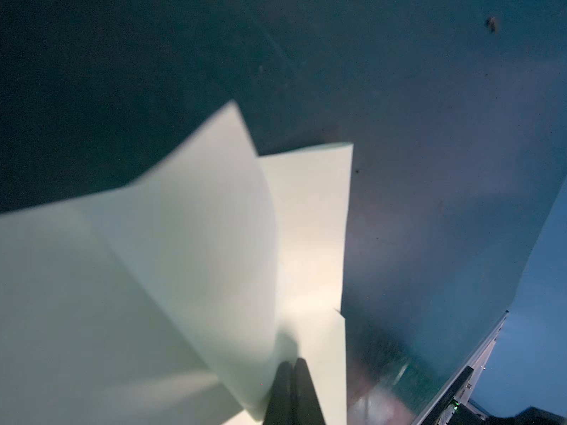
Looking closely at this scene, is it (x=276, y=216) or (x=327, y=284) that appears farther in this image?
(x=327, y=284)

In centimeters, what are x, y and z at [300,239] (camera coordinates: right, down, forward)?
(0.6, 0.9, 7.8)

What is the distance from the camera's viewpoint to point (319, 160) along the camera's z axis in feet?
0.23

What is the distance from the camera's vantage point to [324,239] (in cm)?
8.3

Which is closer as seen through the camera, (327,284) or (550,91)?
(327,284)

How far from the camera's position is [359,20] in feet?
0.21

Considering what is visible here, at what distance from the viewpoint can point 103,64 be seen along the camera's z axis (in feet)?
0.14

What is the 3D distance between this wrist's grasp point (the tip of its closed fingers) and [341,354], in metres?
0.04

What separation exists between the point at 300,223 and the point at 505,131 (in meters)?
0.15

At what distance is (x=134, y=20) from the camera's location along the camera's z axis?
4.2cm

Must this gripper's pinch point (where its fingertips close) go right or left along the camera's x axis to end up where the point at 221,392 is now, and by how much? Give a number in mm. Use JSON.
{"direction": "left", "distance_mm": 24}

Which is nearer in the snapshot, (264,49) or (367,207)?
(264,49)

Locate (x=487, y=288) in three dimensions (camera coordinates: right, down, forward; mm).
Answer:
(250, 87, 277)

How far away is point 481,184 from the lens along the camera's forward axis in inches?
5.84

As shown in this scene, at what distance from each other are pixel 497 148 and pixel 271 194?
160 mm

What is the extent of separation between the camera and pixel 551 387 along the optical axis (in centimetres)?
45.2

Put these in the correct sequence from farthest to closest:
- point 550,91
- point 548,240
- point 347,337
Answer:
point 548,240 > point 550,91 > point 347,337

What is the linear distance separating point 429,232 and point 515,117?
0.300 ft

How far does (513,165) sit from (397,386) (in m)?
0.19

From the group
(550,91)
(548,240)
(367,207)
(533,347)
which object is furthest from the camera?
(533,347)

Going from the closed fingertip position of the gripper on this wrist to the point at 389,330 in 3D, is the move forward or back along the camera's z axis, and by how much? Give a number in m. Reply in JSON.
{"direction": "forward", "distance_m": 0.049}

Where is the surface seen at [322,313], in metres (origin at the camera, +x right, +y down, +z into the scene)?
(0.016, 0.039, 0.096)

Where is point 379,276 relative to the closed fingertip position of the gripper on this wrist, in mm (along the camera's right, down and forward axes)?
(44, -25, 21)

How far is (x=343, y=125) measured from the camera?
0.234ft

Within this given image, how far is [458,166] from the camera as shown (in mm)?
121

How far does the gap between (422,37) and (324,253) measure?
75 mm

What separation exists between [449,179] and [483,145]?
35 millimetres
